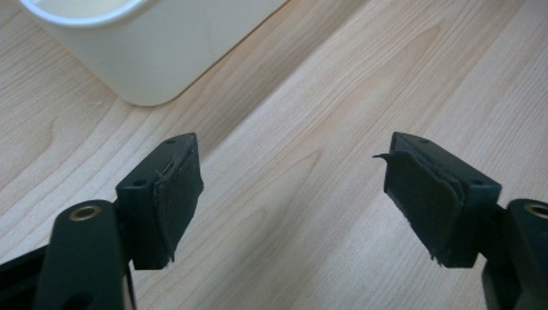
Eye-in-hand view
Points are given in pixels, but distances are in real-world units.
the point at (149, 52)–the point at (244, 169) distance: 7.9 centimeters.
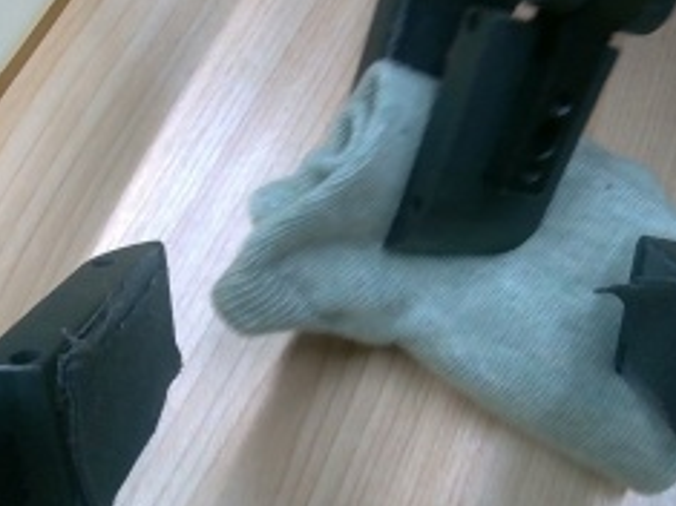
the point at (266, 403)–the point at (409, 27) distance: 7.3 centimeters.
